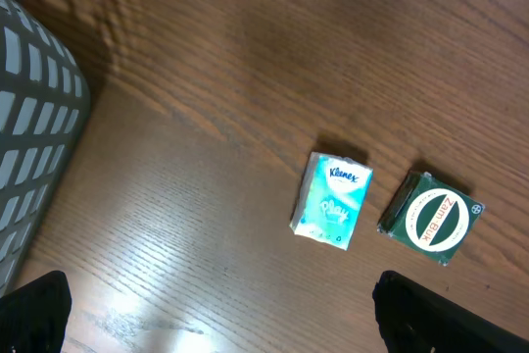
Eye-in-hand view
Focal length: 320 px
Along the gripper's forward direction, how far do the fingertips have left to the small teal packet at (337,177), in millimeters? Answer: about 175 mm
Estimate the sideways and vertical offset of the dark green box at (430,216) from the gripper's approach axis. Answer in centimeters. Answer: right: 19 cm, down: 8 cm
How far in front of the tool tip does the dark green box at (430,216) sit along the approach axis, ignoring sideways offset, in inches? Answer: about 6 in
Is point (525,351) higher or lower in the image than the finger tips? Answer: lower
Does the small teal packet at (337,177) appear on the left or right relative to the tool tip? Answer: right
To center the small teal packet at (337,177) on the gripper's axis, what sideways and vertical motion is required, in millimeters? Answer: right: 102 mm, down: 49 mm
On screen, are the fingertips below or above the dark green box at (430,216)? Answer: below
